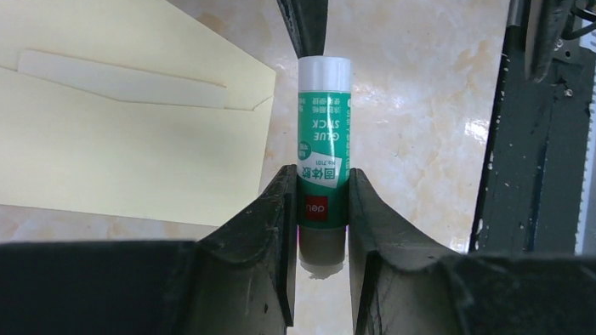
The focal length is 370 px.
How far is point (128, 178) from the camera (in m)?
0.268
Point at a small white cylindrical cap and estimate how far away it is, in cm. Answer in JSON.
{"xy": [325, 71], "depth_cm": 12.4}
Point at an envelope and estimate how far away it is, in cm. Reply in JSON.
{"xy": [114, 101], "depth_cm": 26.9}
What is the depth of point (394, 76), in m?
0.338
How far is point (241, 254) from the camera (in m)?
0.067
